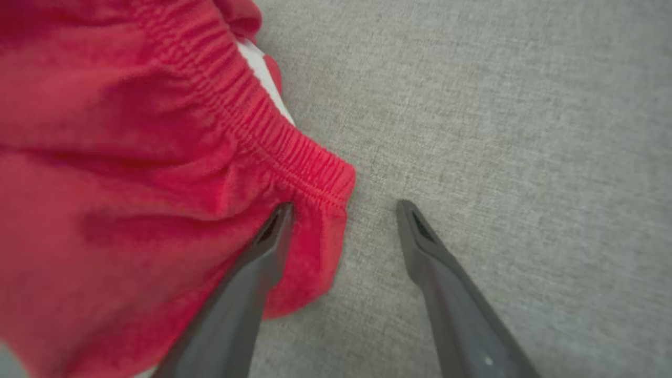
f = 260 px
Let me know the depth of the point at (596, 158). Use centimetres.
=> 8.8cm
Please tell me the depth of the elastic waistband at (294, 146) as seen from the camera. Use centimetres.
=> 9.8cm
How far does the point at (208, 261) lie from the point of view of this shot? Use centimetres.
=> 8.8cm
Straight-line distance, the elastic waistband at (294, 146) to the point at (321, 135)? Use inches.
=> 0.8in
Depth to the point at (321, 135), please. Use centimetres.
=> 11.6cm
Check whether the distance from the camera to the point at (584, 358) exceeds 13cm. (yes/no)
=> no
